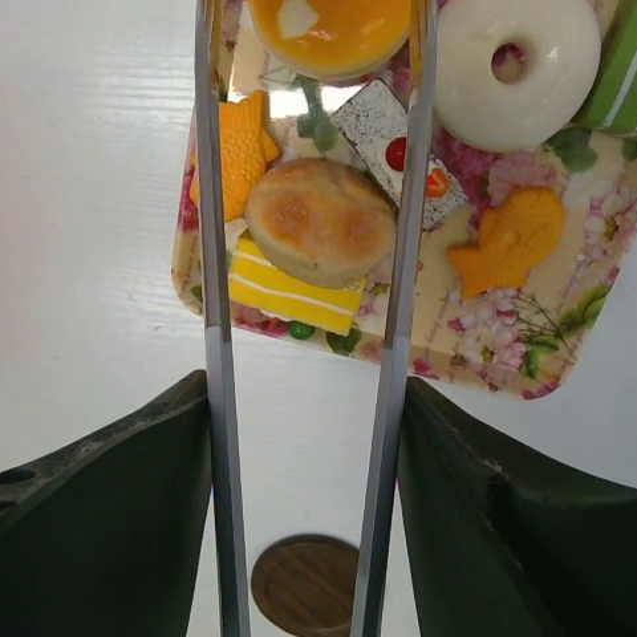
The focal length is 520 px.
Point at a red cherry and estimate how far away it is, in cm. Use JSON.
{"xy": [394, 153], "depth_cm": 20.6}
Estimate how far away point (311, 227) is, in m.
0.21
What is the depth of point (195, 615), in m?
0.38
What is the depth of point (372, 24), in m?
0.20
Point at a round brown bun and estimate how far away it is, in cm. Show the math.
Position in the image: (321, 222)
Endpoints: (269, 171), (369, 271)
Apparent span = sqrt((369 - 269)^2 + (271 - 171)^2) = 141 px
Physical span ≈ 6.3 cm
Distance from the camera = focal length * physical span / apparent span = 520 * 6.3 / 141 = 23.2 cm
